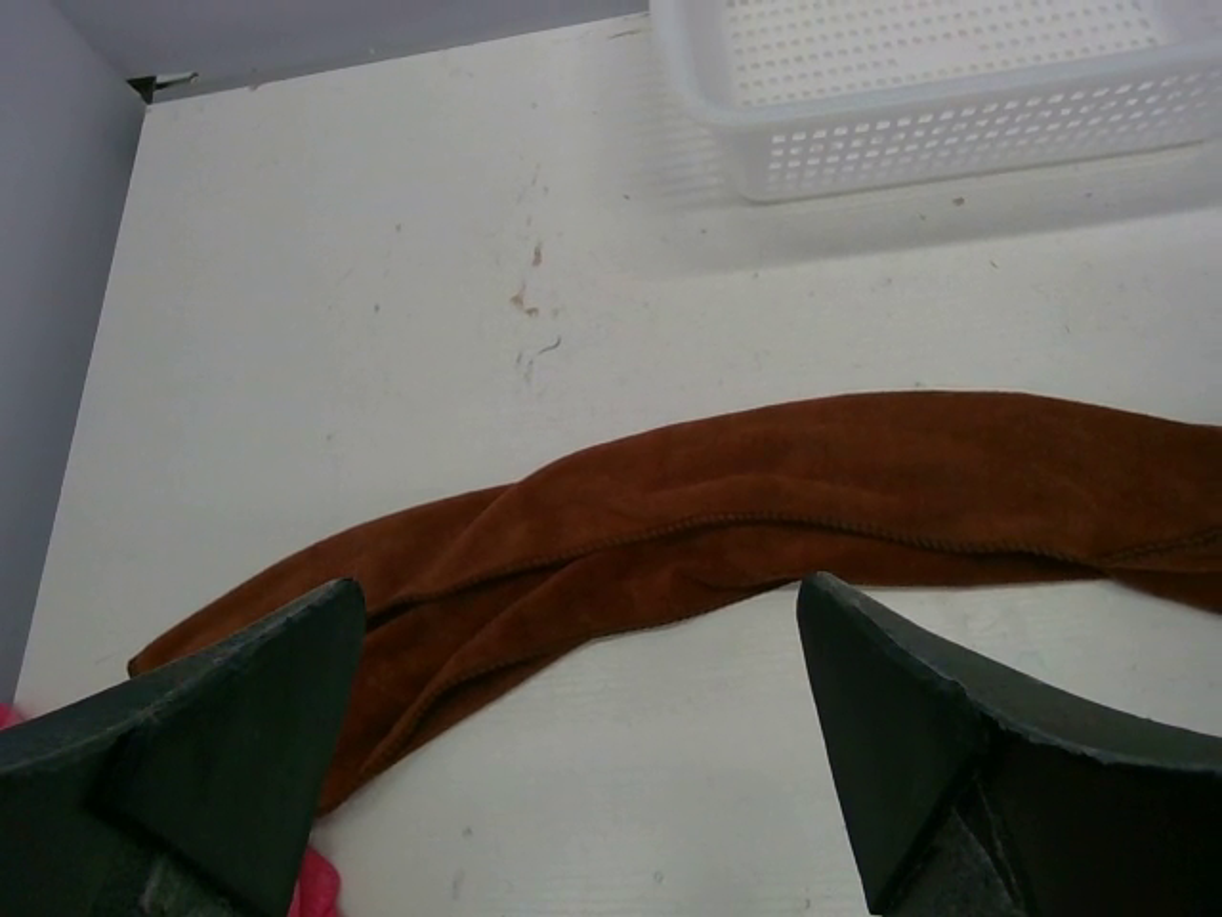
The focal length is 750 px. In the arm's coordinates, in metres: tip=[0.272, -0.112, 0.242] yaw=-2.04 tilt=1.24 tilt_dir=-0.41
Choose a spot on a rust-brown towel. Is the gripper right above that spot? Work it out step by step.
Rust-brown towel: at (913, 488)
Spot straight below the gripper: (679, 694)
Offset right in the picture ≈ 0.119 m
Offset up in the picture ≈ 0.093 m
Picture right, in the arm's axes = (cos(yaw), sin(yaw)) = (cos(-2.04), sin(-2.04)) = (-0.452, -0.892)
Picture up, in the arm's axes = (-sin(yaw), cos(yaw)) = (0.892, -0.452)
Move = offset right × picture right + offset up × picture up = 0.119 × (-0.452, -0.892) + 0.093 × (0.892, -0.452) = (0.029, -0.148) m
Goal = tip + move = (0.272, -0.112) + (0.029, -0.148) = (0.301, -0.260) m
Distance to move = √(0.029² + (-0.148)²) = 0.151 m
Lined up (within 0.02 m)? 0.151 ≥ 0.02, so no
